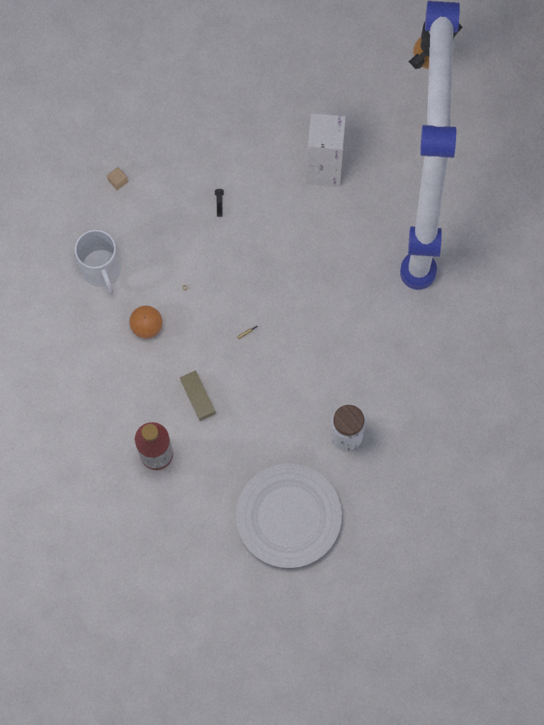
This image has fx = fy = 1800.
From this vantage point, how far off is the bottle at (154, 445), in m? No need to be exact. Leave out the unit.

3.3

Estimate depth: the block at (197, 395). I need it in m. No need to be exact. Leave out the unit.

3.5

So how far away from us is the spot at pixel (268, 550) in this picture, in m? No need to be exact. Leave out the unit.

3.4

What is the direct line distance between the box at (325, 149) and the bottle at (154, 445), in m? No need to be exact. Leave out the unit.

0.7

